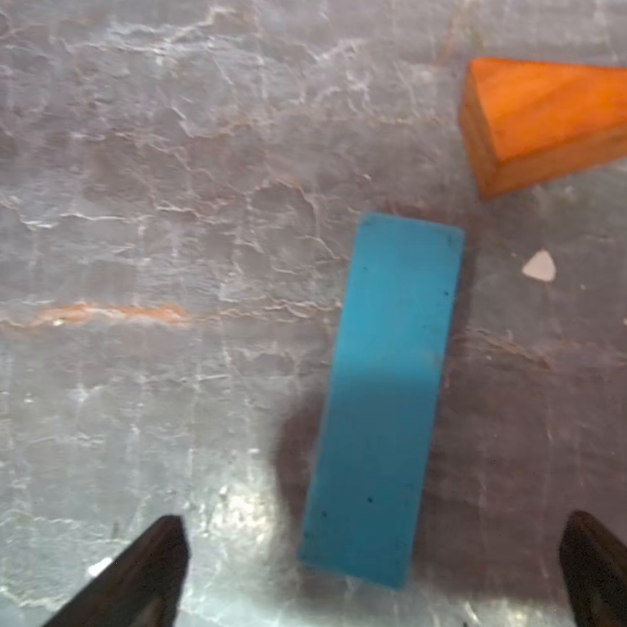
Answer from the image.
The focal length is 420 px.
gripper aim correction toward the reddish wedge (inches; use signs: + is right and down): 1.9, -3.1
fingertips to the blue bar along approach axis (inches): 1.1
wrist-cam end effector alignment to the blue bar (inches; positive means right and down): 0.2, -0.6
forward gap from the gripper tips along the approach axis to the reddish wedge (inches): 1.7
